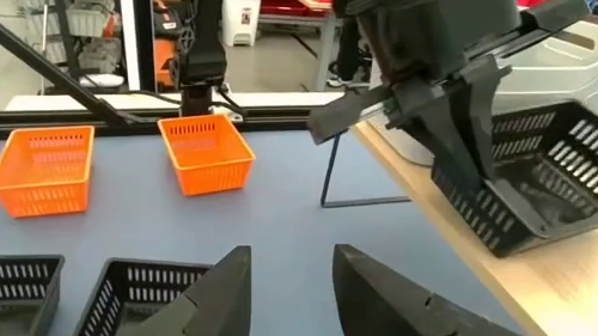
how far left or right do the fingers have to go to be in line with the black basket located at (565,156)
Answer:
I'd say 27.9 centimeters right.
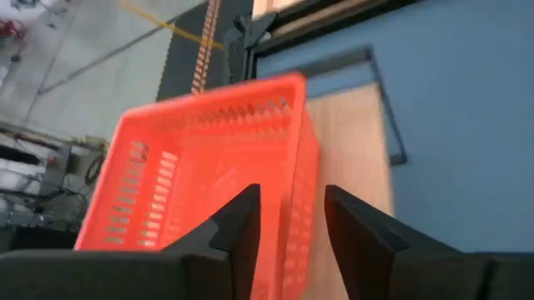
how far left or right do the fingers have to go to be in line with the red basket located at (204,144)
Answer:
I'd say 6.2 centimeters left.
